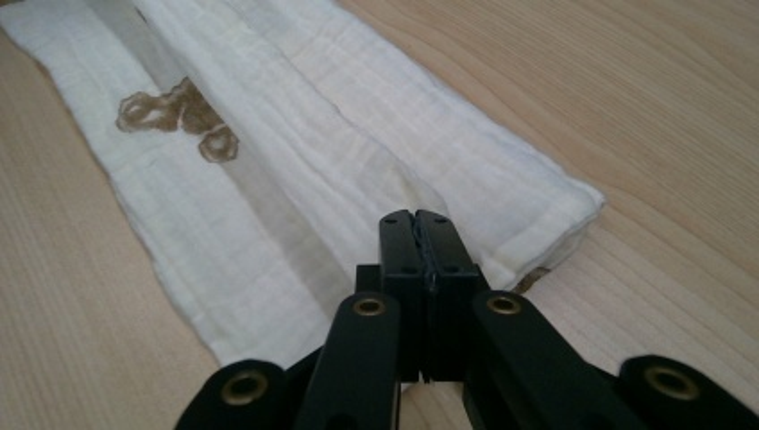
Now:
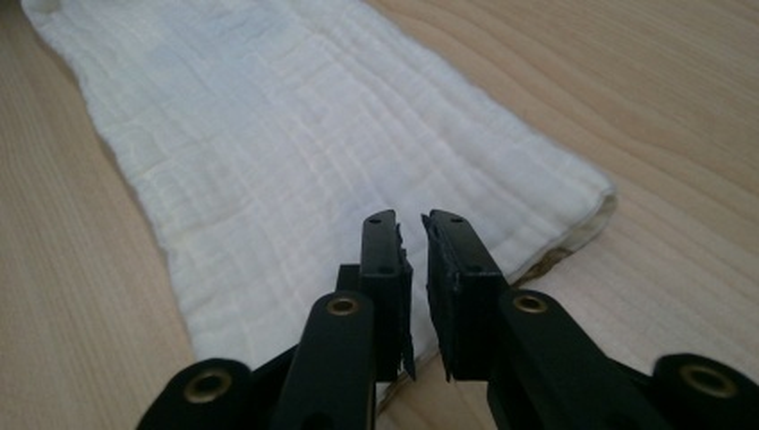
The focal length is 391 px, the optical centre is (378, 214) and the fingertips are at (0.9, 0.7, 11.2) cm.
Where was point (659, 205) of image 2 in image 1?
[614, 241]
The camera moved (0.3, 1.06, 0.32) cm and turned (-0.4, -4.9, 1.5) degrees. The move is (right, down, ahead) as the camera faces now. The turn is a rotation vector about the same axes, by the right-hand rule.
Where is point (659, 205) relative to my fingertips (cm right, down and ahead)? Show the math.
In image 1: (614, 241)
Lens distortion: small
Without the rotation = (614, 241) rotated by (0.4, 4.9, -1.5) degrees = (663, 233)
Disparity in y = 233 - 205 = 28 px
Pixels from centre = 233 - 214 = 19 px
Depth = (focal length * move down - pixels from centre * move ahead) / disparity = (391 * 1.06 - 19 * 0.32) / 28 = (414.46 - 6.08) / 28 = 408.38 / 28 = 14.6 cm
Right of the camera = (x - centre x) * depth / focal length = (659 - 378) * 14.6 / 391 = 10.5 cm
Down from the camera = (y - centre y) * depth / focal length = (205 - 214) * 14.6 / 391 = -0.3 cm
From the fingertips = (right, down, depth) - fingertips = (10.5, -0.3, 14.6) - (0.9, 0.7, 11.2) = (9.6, -1.0, 3.4) cm
Between the fingers? no
